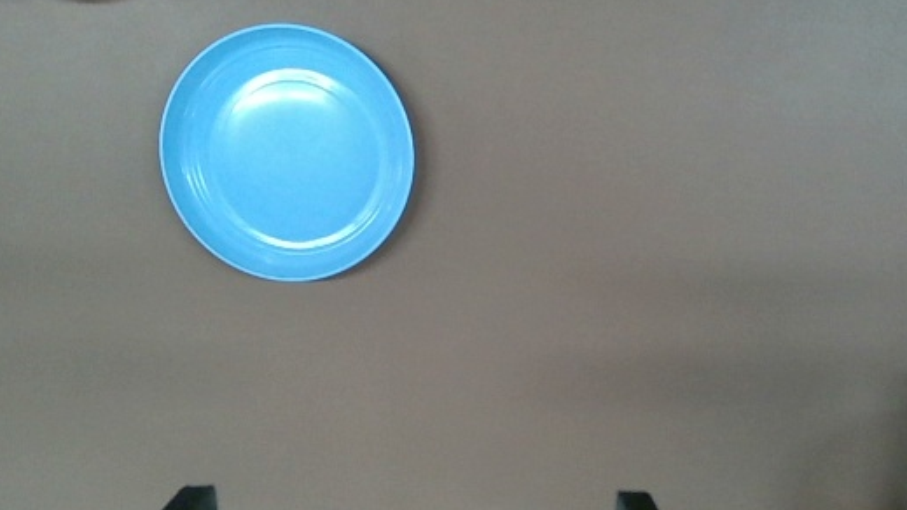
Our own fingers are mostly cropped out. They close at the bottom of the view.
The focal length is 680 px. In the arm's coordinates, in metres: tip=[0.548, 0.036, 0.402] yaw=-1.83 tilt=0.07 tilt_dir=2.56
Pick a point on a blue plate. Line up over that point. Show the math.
Blue plate: at (285, 135)
Spot straight below the gripper: (460, 244)
Gap right in the picture ≈ -0.138 m
Gap up in the picture ≈ 0.092 m
Picture right, in the arm's axes = (cos(yaw), sin(yaw)) = (cos(-1.83), sin(-1.83)) = (-0.256, -0.967)
Picture up, in the arm's axes = (-sin(yaw), cos(yaw)) = (0.967, -0.256)
Move = gap right × picture right + gap up × picture up = -0.138 × (-0.256, -0.967) + 0.092 × (0.967, -0.256) = (0.124, 0.110) m
Goal = tip + move = (0.548, 0.036) + (0.124, 0.110) = (0.672, 0.146) m
Distance to move = √(0.124² + 0.110²) = 0.166 m
Lined up before the move (within 0.02 m)? 0.166 ≥ 0.02, so no
